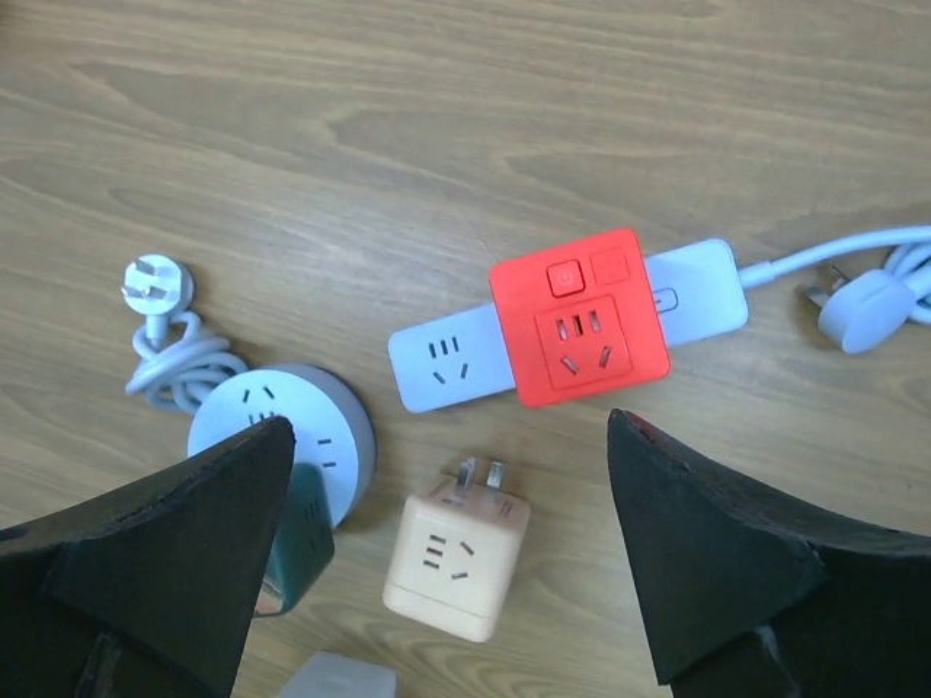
- To get my fingers lined up with the round white socket hub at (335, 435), which way and how far do I move sideways?
- 65 mm to the left, roughly.
- fingertips—the beige cube adapter at (460, 537) distance?
- That's about 132 mm.
- Give the along-axis distance from the fingertip plane to the round white socket hub.
- Around 82 mm to go.
